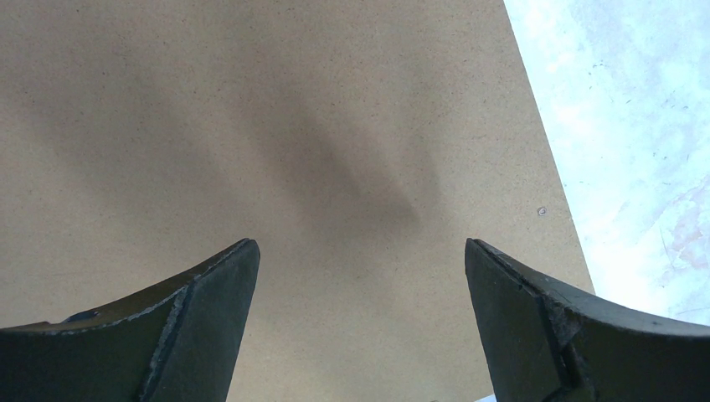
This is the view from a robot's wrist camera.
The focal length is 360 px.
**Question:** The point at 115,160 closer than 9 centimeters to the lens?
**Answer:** No.

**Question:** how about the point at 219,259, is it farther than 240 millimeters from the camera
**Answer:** No.

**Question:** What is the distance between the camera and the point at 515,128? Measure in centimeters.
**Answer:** 16.7 centimeters.

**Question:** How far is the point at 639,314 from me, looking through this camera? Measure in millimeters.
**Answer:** 77 millimeters.

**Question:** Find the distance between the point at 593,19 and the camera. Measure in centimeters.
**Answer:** 15.1 centimeters.

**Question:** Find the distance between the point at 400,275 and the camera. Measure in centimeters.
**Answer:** 19.5 centimeters.

